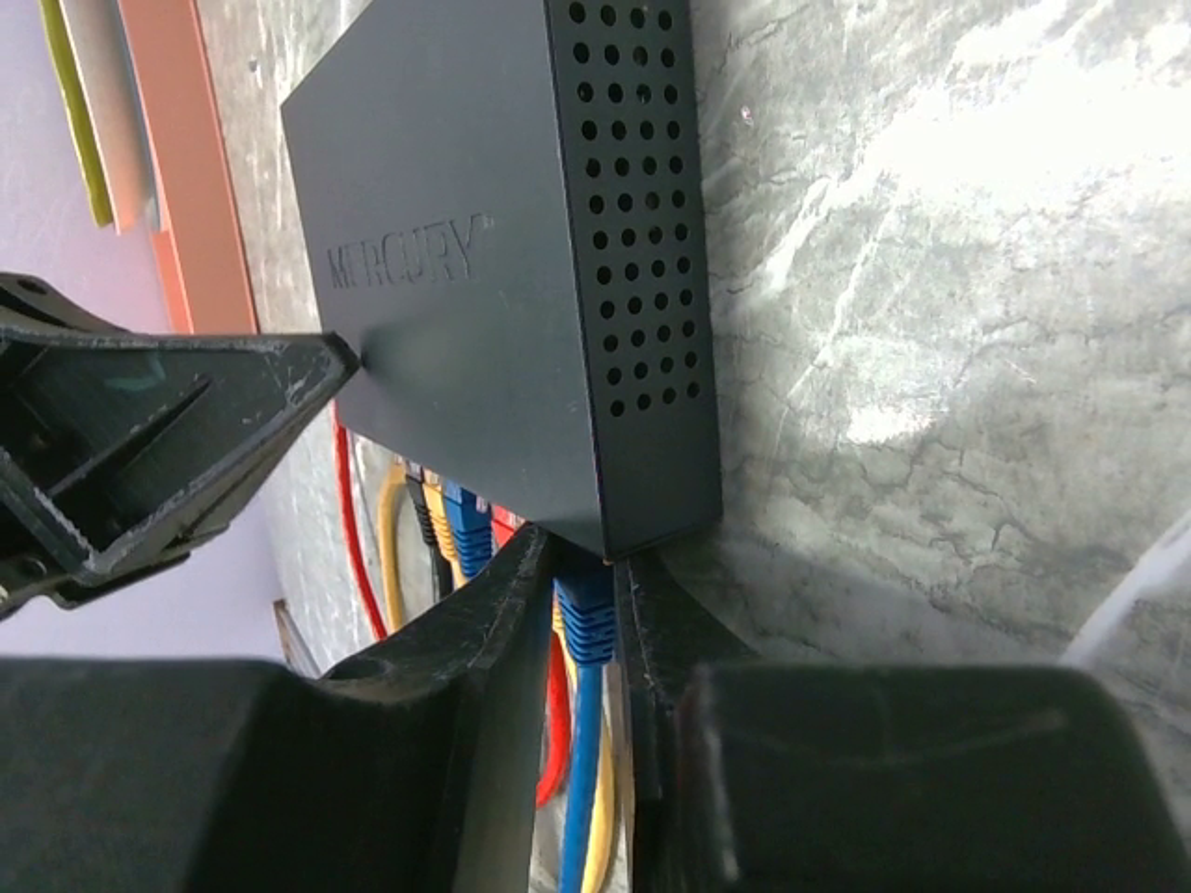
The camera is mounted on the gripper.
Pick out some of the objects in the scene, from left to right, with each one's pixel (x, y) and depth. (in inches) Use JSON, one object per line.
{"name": "red ethernet cable", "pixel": [345, 488], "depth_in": 13.6}
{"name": "yellow ethernet cable", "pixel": [393, 484], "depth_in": 11.2}
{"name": "yellow ethernet cable", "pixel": [434, 499], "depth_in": 8.2}
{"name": "black cable", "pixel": [441, 572], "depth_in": 9.1}
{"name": "black metal network switch", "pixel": [501, 207], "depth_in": 4.6}

